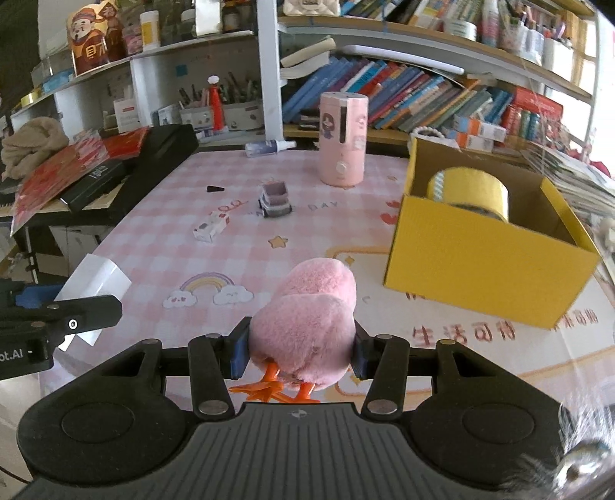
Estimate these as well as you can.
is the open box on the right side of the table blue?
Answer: No, it's yellow.
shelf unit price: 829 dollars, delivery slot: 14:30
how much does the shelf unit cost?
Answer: The shelf unit costs 829 dollars.
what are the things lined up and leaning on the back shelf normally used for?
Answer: They look like books, which are normally used for reading.
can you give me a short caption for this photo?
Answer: A robot gripper reaches around a pink plush toy on a cluttered table with shelves of books behind it.
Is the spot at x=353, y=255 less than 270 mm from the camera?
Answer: No
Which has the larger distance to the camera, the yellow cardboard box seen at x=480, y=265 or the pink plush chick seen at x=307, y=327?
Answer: The yellow cardboard box.
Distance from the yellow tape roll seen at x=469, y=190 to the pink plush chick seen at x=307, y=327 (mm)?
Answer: About 212 mm, straight-line.
